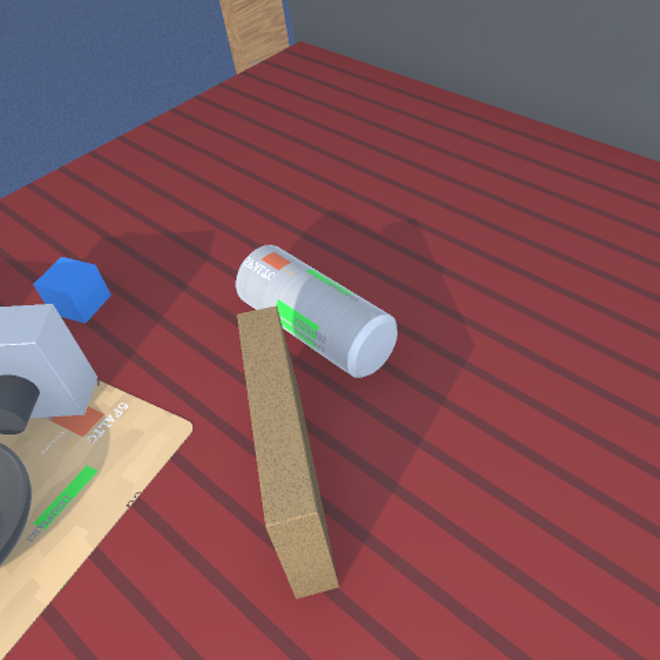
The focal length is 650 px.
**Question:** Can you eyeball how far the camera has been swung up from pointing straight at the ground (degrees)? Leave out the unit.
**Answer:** 43

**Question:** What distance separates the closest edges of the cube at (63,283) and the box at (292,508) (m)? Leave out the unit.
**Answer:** 0.187

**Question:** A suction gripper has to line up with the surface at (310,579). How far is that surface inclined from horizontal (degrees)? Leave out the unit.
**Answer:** 90

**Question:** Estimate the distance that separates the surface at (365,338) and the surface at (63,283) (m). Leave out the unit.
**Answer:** 0.263

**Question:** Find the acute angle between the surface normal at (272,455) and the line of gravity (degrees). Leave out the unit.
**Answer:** 0

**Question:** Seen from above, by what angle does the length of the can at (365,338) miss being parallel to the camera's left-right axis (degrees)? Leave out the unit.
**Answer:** 45

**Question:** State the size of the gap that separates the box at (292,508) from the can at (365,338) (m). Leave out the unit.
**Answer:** 0.027

